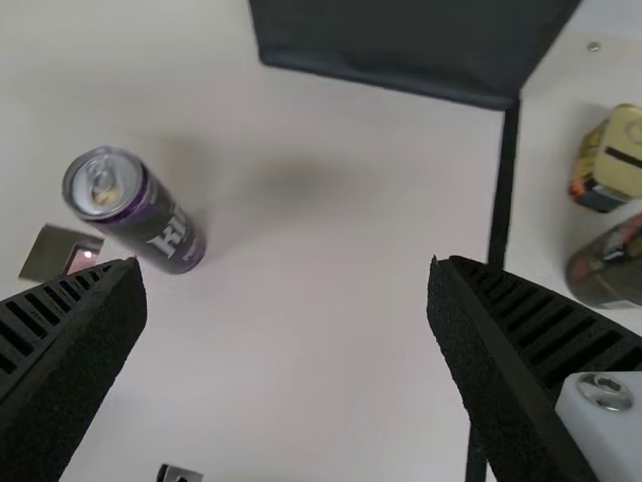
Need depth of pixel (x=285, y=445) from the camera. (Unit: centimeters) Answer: 36 centimeters
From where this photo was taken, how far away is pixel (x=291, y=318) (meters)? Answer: 0.40 meters
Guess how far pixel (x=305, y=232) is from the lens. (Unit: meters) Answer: 0.42 meters
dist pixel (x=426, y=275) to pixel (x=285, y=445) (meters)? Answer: 0.20 meters
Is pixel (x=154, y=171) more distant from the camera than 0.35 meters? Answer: yes
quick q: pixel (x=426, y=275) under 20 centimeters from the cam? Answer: no
